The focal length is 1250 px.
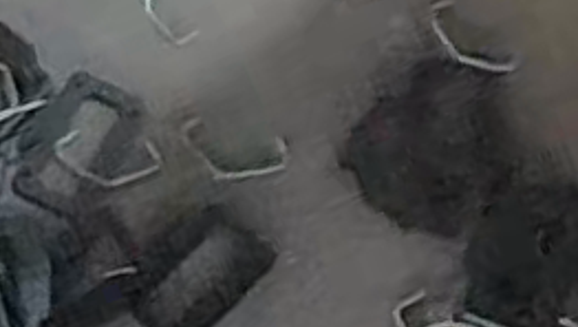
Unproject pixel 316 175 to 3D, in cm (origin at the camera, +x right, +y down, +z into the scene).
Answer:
(1.0, 0.5, 46.3)

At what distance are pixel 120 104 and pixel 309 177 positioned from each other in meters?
0.08

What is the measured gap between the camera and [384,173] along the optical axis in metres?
0.46

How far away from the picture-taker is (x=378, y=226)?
0.46 meters

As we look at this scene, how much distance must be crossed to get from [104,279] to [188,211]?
1.58 inches

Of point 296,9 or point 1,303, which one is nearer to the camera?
point 1,303

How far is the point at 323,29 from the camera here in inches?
18.90

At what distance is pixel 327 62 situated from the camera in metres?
0.48

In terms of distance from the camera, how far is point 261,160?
0.47 m

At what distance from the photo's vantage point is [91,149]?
46.4 centimetres

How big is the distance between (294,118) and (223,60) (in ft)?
0.12

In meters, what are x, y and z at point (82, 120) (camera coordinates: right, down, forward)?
(-0.077, -0.016, 0.468)

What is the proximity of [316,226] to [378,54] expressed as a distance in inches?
2.77

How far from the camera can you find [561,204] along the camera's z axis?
0.46 metres

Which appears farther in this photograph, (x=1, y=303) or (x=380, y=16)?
(x=380, y=16)

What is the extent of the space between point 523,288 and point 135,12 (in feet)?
0.58

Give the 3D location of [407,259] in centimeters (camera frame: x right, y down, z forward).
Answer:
(4.2, 3.5, 45.3)

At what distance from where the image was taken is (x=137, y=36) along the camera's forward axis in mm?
479

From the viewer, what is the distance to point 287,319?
1.470 ft

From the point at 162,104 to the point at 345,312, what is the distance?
0.10 m
